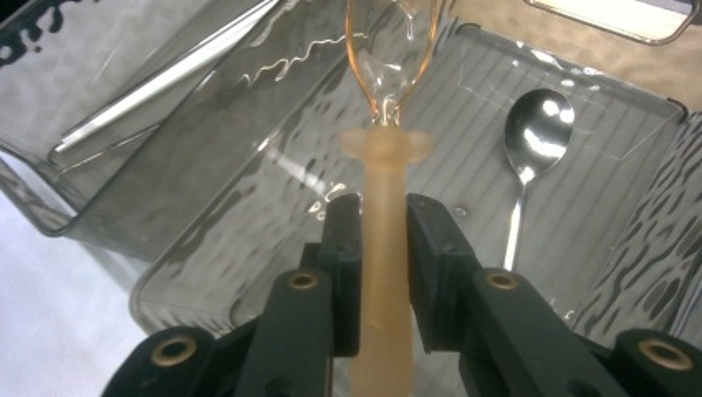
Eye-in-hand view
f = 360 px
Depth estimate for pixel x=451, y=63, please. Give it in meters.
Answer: That's 0.247 meters.
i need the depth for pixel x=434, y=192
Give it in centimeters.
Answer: Somewhere near 21.3 centimeters.
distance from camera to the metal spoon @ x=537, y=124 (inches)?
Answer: About 7.8 inches from the camera.
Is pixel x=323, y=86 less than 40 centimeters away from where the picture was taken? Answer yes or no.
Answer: yes
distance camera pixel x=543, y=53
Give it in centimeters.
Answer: Approximately 23.7 centimeters.
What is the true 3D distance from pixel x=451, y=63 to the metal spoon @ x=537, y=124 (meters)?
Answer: Best guess: 0.079 meters.
